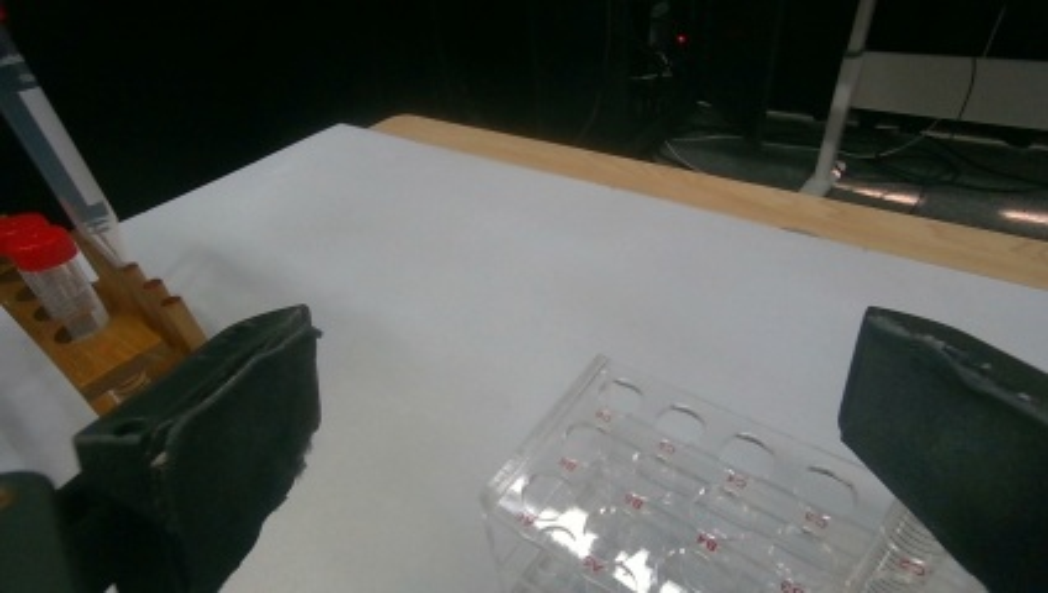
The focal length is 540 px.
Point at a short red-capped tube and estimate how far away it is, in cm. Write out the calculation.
Location: (40, 248)
Opposite edges: (29, 230), (94, 332)
Apparent size = √((94 - 29)² + (332 - 230)²) = 121 px
True size ≈ 5.0 cm
Distance = focal length · true size / apparent size = 540 · 5.0 / 121 = 22.3 cm
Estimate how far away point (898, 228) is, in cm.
41.9
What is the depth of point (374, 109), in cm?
145.7
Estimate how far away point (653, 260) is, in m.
0.389
